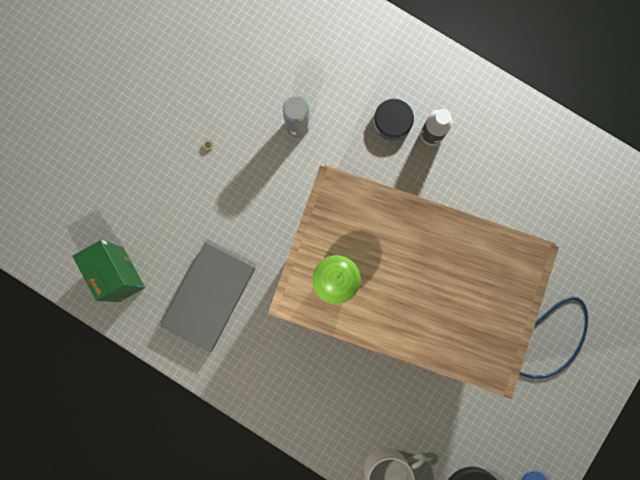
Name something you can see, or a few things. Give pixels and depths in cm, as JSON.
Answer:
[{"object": "box", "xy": [108, 272], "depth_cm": 130.9}, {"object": "mug", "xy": [391, 467], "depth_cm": 141.9}]

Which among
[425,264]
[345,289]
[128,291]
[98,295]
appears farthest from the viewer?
[128,291]

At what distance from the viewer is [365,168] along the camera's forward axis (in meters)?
1.49

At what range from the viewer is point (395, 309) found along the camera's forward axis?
1.03 m

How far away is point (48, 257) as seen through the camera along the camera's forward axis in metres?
1.47

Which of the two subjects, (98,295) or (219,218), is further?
(219,218)

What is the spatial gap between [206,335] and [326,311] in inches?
18.68

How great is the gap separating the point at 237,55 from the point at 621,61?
158.5 cm

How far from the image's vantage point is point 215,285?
1.44 m

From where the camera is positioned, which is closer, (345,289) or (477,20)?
(345,289)

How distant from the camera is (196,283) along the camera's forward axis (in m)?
1.44

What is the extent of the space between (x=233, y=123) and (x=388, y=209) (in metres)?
0.58

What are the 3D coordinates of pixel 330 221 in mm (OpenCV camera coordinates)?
(16, -28, 1041)

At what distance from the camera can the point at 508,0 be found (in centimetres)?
247.8

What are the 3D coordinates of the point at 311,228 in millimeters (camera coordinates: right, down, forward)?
(-13, -17, 1040)

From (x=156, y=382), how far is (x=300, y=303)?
146.2 centimetres

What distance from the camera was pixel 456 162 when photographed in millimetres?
1490

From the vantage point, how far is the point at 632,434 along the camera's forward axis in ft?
7.61
